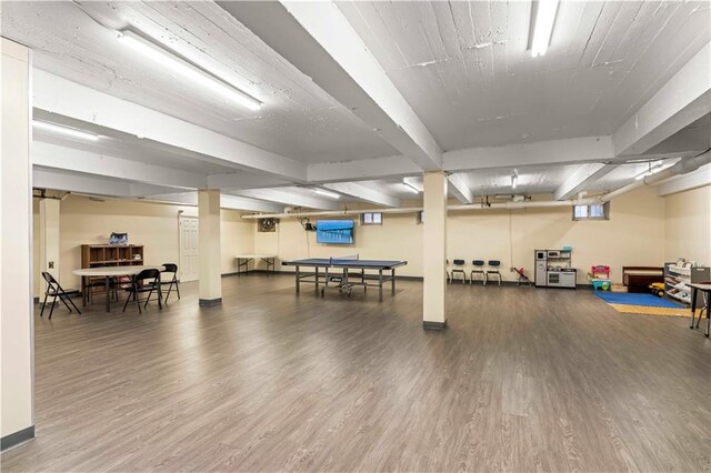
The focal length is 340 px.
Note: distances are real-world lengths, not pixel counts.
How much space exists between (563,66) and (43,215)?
10.1 metres

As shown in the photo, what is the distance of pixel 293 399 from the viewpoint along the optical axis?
3.10 m

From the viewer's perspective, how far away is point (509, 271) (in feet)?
35.3

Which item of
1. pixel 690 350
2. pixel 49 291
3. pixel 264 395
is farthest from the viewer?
pixel 49 291

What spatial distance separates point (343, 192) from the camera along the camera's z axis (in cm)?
840

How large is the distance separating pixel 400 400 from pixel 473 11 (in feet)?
9.99

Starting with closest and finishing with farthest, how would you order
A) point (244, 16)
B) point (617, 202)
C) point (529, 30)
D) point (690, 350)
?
point (244, 16) → point (529, 30) → point (690, 350) → point (617, 202)

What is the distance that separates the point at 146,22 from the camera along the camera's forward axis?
7.16 feet

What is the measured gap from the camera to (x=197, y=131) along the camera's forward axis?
4.27 metres

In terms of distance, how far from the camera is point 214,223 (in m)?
7.57

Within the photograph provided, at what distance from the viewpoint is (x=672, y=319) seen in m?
6.04

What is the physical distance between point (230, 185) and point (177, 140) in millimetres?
3271

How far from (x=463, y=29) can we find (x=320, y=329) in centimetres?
452

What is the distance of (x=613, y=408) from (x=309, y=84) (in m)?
3.86

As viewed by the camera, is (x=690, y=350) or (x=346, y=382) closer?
(x=346, y=382)

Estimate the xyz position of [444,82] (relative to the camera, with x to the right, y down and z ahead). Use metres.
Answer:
(0.81, -1.39, 3.07)

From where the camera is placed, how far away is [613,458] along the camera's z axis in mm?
2240

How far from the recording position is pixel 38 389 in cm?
328

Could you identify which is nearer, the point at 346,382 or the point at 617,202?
the point at 346,382

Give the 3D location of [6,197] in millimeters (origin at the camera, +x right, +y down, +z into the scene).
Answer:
(-2413, -272, 2352)

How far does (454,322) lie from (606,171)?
11.9ft

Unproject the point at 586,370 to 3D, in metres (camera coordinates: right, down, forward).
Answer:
(2.54, 1.47, 3.75)

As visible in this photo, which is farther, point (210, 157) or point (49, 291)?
point (49, 291)
